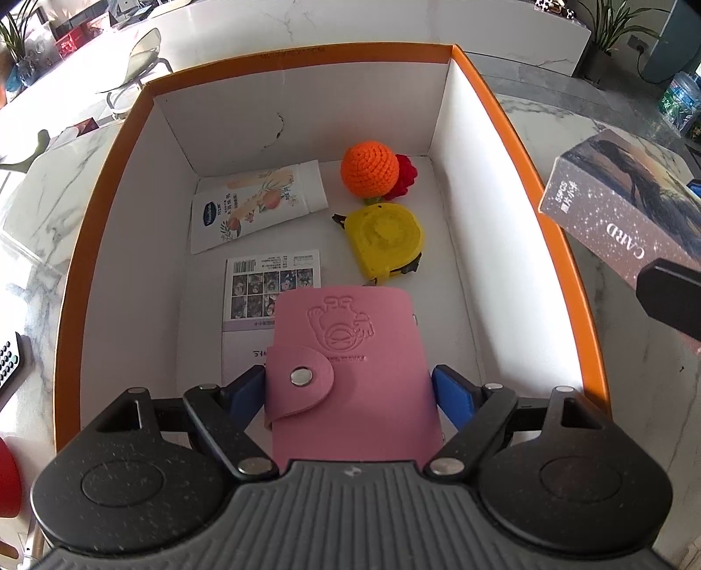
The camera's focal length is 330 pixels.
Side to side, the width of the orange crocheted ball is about 42 millimetres.
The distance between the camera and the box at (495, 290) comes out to 176 millimetres.
